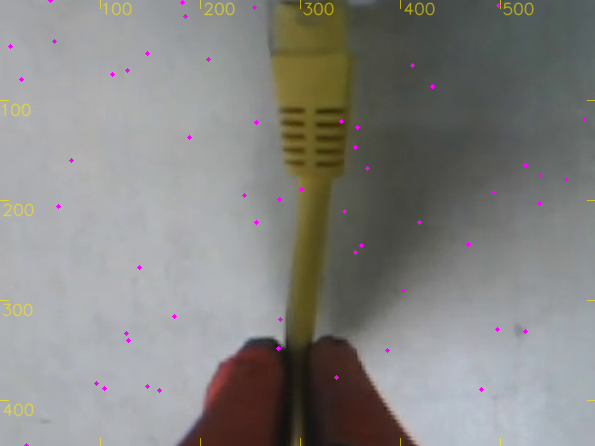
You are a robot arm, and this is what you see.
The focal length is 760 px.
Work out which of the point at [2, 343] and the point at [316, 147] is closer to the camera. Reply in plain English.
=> Measured from the camera, the closer of the point at [2, 343] and the point at [316, 147] is the point at [316, 147].
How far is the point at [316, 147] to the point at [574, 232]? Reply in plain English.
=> The distance separating the point at [316, 147] and the point at [574, 232] is roughly 47 millimeters.
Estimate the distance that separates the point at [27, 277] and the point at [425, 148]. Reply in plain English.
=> The vector from the point at [27, 277] to the point at [425, 148] has a length of 84 millimeters.
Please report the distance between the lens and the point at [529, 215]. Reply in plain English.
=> The photo places the point at [529, 215] at a depth of 125 millimeters.
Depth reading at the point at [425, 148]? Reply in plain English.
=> The distance between the lens and the point at [425, 148] is 126 millimeters.
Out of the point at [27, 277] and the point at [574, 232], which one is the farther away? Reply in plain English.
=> Of the pair the point at [27, 277] and the point at [574, 232], the one farther out is the point at [27, 277].
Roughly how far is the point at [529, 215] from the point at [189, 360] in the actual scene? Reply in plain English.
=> The Euclidean distance from the point at [529, 215] to the point at [189, 360] measures 70 millimeters.
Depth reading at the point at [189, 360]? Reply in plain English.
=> From the look of it, the point at [189, 360] is 150 millimeters from the camera.
